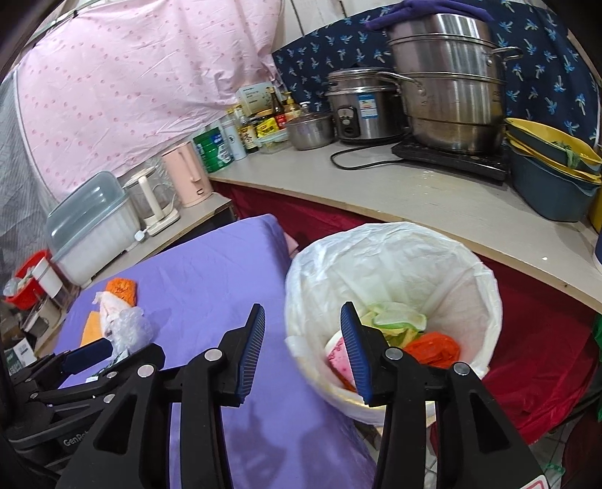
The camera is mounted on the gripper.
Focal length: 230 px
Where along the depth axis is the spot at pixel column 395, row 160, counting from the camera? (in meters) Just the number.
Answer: 0.498
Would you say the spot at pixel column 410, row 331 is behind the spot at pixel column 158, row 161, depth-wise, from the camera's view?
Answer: No.
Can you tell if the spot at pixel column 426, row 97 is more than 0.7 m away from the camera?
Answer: No.
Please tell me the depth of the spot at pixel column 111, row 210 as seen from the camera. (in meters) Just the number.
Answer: 0.570
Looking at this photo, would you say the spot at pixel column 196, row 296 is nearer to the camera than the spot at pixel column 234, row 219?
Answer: Yes.
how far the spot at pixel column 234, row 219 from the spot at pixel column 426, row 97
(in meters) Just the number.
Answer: 0.676
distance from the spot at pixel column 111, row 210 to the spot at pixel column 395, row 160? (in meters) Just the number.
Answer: 0.863
